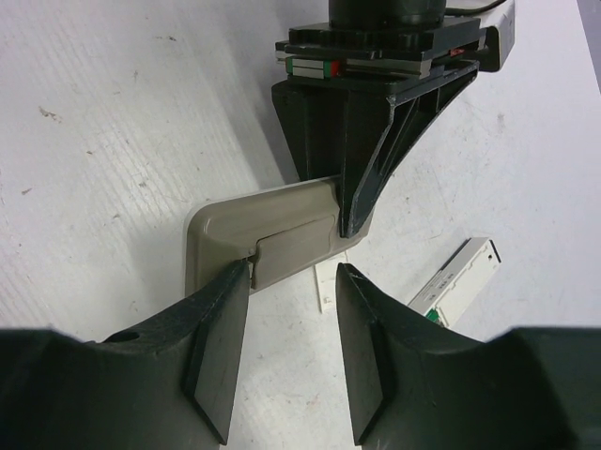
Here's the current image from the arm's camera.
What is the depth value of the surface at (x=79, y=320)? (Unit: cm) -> 17.9 cm
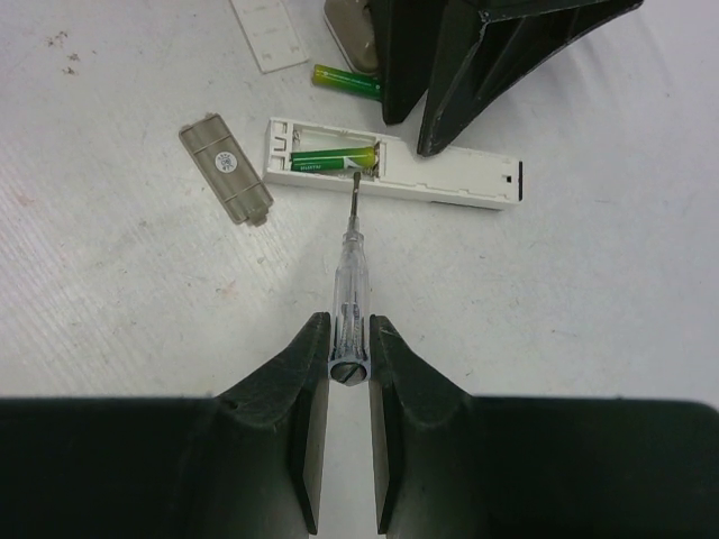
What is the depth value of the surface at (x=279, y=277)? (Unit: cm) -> 23.6 cm
